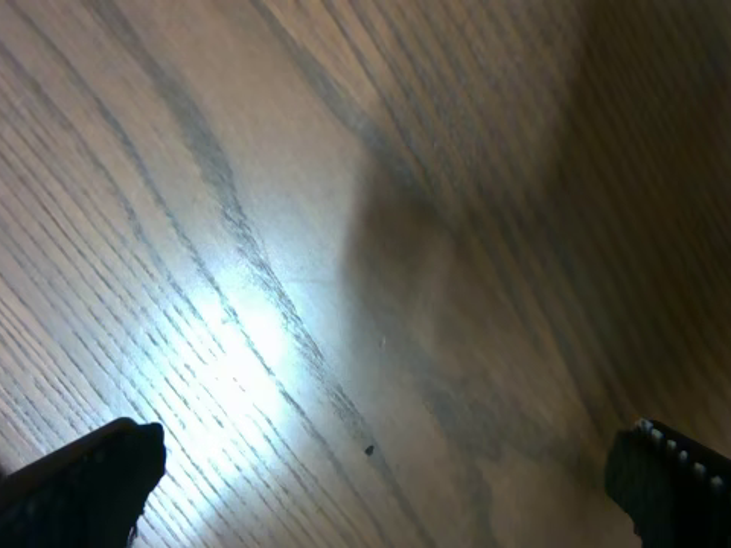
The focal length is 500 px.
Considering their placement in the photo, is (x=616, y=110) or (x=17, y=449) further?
(x=17, y=449)

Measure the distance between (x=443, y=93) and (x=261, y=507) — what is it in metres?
0.171

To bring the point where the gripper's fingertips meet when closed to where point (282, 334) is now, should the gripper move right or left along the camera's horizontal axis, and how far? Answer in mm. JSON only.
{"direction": "left", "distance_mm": 34}

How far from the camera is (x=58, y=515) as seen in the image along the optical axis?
0.247 ft

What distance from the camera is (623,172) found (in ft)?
0.552

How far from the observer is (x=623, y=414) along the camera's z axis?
18.2 cm

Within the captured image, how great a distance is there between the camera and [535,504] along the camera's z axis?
19.0 centimetres

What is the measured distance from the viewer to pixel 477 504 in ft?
0.629

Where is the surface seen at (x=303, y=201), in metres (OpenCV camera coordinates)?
(-0.022, -0.026, 0.176)

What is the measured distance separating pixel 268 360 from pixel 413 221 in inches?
2.93

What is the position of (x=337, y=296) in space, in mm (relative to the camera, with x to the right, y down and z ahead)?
(-10, 8, 181)

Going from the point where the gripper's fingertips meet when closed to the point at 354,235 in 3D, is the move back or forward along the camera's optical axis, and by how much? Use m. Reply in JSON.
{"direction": "forward", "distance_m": 0.082}

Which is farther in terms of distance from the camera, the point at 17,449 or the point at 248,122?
the point at 17,449

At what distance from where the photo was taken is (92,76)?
173 mm

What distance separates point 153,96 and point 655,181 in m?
0.177

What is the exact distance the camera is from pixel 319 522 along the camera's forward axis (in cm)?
19.7

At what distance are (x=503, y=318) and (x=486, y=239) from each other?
0.030 m

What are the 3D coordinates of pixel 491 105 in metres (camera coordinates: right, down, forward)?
(0.043, -0.058, 0.167)

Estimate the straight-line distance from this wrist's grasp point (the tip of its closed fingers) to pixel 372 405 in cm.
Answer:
9.4

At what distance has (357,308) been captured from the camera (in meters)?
0.182

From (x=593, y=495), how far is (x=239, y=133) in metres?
0.190

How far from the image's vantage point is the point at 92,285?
186mm

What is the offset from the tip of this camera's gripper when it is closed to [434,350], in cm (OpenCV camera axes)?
(2.2, -0.5, 8.8)

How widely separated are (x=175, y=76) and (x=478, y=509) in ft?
0.640
